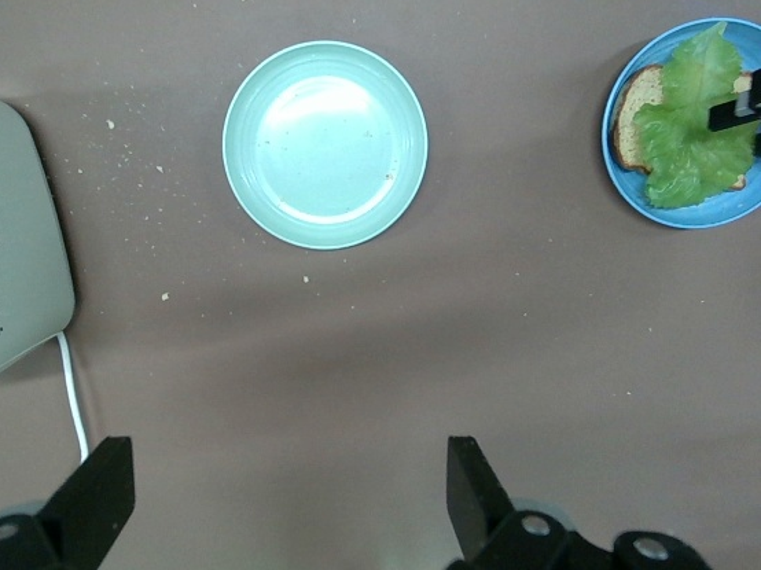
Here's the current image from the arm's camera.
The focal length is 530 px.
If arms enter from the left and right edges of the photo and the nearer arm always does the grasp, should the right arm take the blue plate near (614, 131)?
yes
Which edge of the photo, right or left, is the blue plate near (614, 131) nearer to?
right
